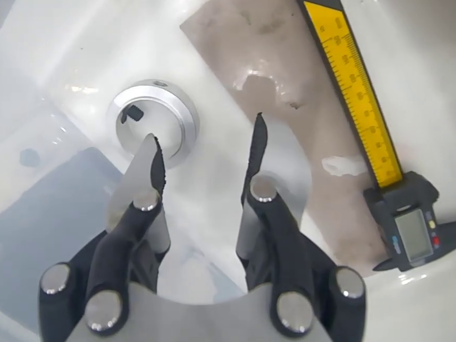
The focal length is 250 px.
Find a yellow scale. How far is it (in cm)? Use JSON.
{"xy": [330, 23], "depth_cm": 11.0}
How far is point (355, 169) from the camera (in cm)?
14.5
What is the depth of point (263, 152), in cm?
10.1
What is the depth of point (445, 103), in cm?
12.5
